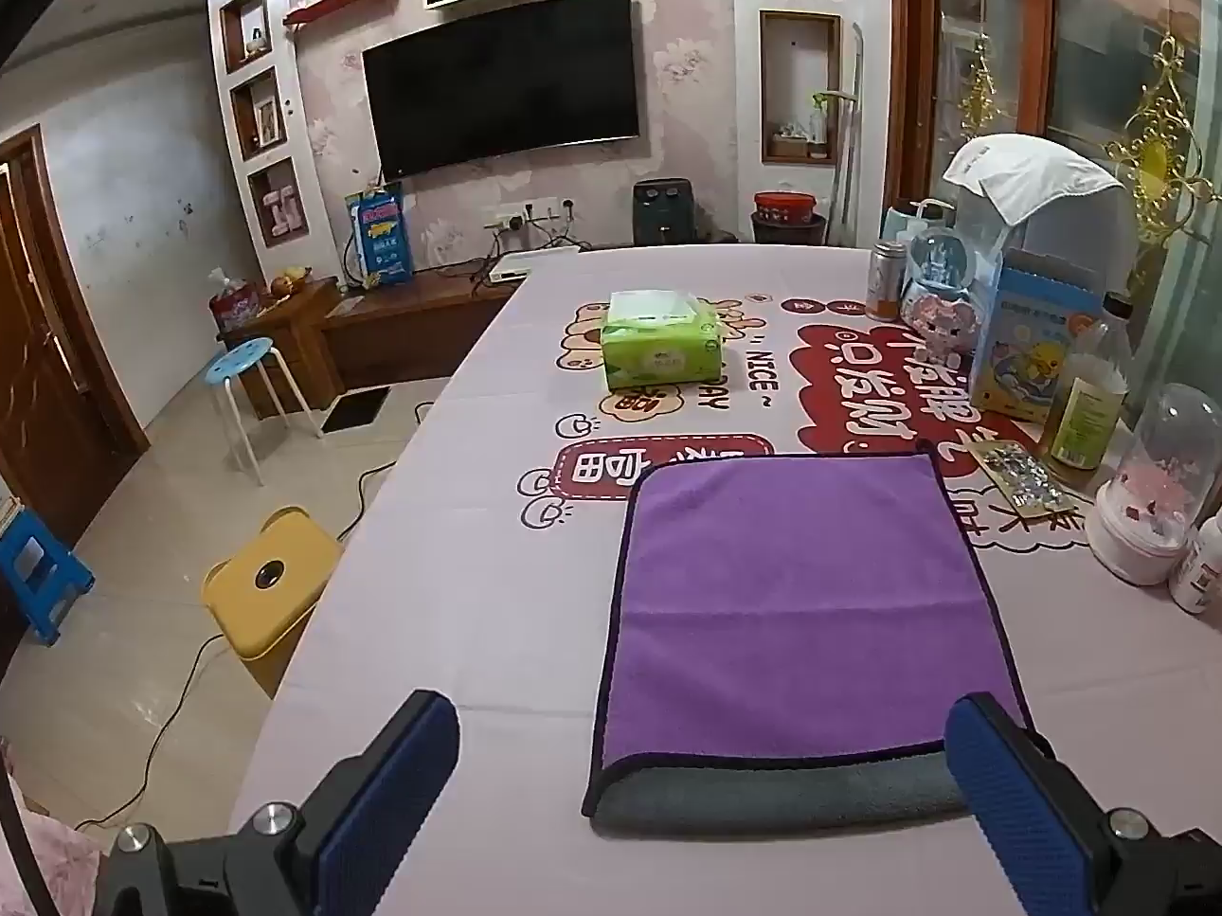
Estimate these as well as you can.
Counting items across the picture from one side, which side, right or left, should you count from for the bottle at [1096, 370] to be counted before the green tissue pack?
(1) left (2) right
2
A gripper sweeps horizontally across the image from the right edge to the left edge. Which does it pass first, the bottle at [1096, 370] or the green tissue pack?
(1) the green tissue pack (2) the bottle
2
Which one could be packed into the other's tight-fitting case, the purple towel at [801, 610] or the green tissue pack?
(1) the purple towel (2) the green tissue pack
2
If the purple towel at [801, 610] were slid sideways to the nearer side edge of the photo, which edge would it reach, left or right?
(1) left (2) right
2
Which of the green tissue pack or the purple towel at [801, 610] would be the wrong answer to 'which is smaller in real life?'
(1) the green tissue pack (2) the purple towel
2
